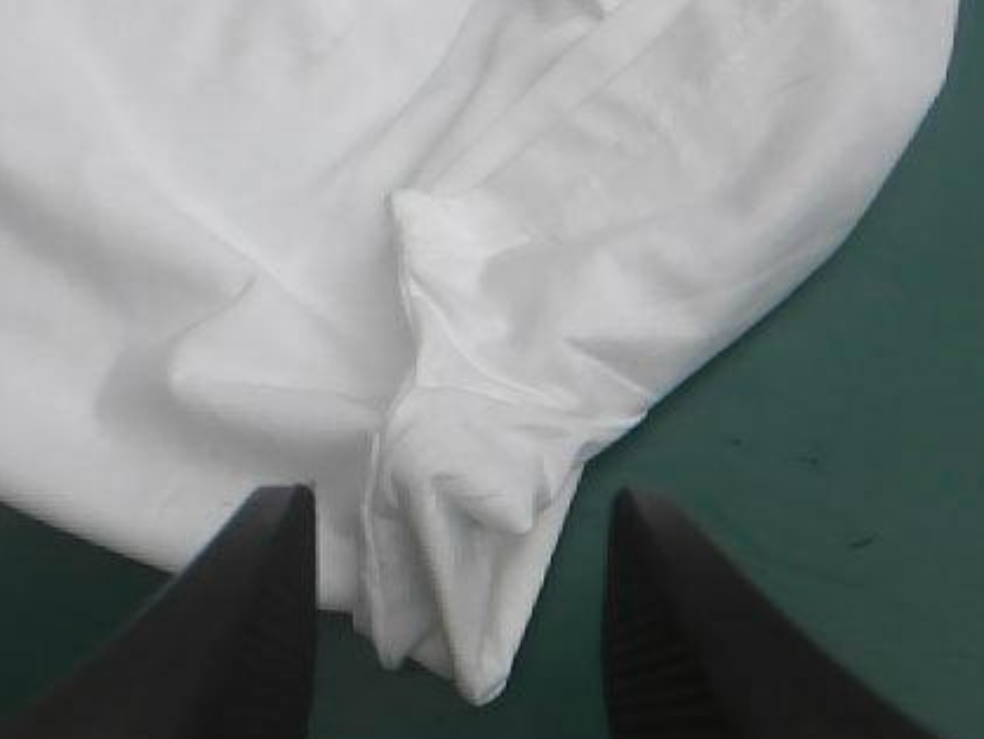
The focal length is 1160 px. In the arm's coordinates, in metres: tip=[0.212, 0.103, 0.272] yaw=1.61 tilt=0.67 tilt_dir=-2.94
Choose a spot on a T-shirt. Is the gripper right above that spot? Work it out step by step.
T-shirt: pixel (168, 109)
Going straight down, the gripper lands at: (540, 605)
Offset right in the picture: about -0.111 m
Offset up in the picture: about 0.144 m
Picture right, in the arm's axes = (cos(yaw), sin(yaw)) = (cos(1.61), sin(1.61)) = (-0.039, 0.999)
Picture up, in the arm's axes = (-sin(yaw), cos(yaw)) = (-0.999, -0.039)
Move = offset right * picture right + offset up * picture up = -0.111 * (-0.039, 0.999) + 0.144 * (-0.999, -0.039) = (-0.140, -0.117) m
New position = tip + move = (0.212, 0.103) + (-0.140, -0.117) = (0.072, -0.014) m
Distance to move = sqrt((-0.140)^2 + (-0.117)^2) = 0.182 m
Lined up (within 0.02 m)? 0.182 >= 0.02, so no
